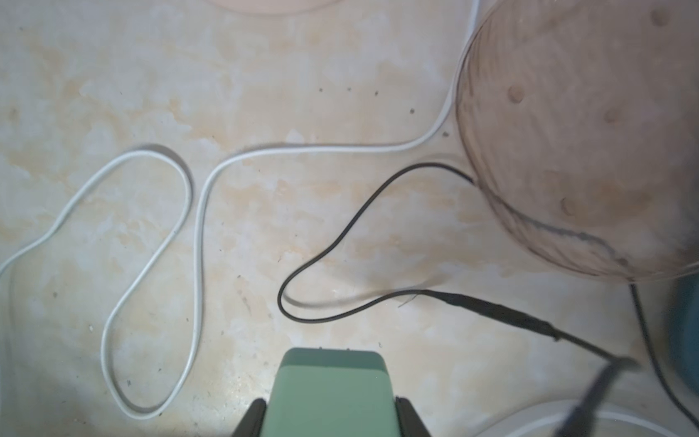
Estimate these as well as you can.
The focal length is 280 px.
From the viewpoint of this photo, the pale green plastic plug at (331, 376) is 0.088m away.
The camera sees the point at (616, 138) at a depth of 0.150m.
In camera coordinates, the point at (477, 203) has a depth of 0.160m.
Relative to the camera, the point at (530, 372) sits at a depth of 0.154m.
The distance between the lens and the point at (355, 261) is 0.165m.
